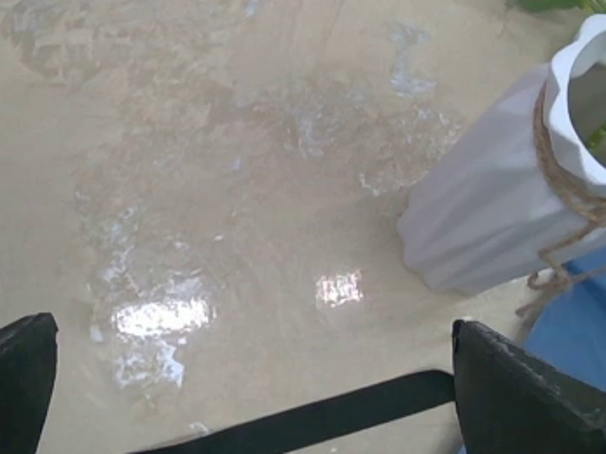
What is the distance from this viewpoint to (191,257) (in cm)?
44.7

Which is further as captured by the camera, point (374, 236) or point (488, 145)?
point (374, 236)

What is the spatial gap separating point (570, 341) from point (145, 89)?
330 mm

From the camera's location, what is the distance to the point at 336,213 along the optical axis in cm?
45.9

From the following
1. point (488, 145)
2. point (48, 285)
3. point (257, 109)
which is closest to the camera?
point (488, 145)

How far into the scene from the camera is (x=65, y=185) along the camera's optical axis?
0.45 meters

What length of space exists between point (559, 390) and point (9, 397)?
93 mm

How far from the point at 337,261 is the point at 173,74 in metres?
0.17

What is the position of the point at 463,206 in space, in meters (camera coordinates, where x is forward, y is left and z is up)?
(0.320, -0.075, 0.010)

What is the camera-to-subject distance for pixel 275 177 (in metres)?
0.46

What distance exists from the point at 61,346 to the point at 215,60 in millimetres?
219

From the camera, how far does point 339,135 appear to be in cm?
47.0

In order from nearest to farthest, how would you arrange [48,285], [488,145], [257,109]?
[488,145] < [48,285] < [257,109]

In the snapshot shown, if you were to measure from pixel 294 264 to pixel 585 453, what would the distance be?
368 mm

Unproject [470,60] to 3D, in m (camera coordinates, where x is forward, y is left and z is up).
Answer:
(0.487, -0.120, 0.119)

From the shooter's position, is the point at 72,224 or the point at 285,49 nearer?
the point at 72,224

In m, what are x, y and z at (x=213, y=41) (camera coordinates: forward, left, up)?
(0.479, 0.063, 0.132)

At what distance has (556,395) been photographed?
0.323ft

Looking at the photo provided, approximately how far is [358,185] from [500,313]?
0.412 feet

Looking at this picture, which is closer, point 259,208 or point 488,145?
point 488,145

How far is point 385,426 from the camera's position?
0.43 metres

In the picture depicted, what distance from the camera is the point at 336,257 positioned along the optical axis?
17.83 inches

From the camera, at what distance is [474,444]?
13.0 cm
